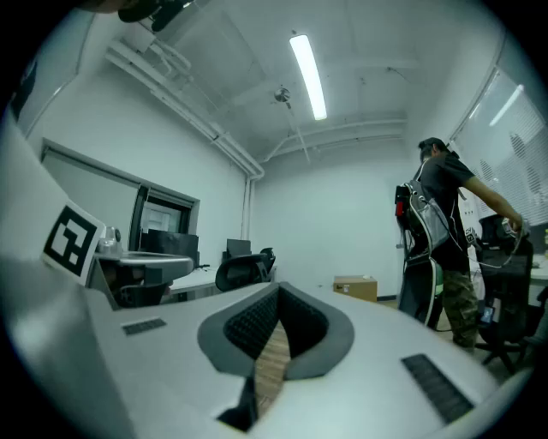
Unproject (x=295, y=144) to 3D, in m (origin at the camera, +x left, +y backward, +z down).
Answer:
(-0.464, -2.913, -1.825)

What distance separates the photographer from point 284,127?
265.6 centimetres

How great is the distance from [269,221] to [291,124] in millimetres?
2290

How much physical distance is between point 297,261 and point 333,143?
290.7 centimetres

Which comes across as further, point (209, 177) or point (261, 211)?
point (261, 211)

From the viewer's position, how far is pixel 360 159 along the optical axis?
2506mm

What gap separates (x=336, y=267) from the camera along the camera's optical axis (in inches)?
92.16

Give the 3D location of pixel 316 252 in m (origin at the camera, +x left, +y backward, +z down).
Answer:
(-0.811, -2.552, 0.698)

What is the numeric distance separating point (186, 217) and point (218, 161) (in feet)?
4.073

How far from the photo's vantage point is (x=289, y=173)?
313.8cm

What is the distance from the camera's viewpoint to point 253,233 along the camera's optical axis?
125.28 inches

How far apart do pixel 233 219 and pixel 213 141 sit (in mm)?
1532

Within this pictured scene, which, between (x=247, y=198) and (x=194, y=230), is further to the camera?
(x=247, y=198)

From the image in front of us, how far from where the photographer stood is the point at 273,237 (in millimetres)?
2975

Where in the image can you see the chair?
(244,273)

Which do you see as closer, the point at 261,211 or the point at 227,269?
the point at 227,269

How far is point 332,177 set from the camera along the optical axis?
2699 mm

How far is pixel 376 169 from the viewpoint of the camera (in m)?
2.314
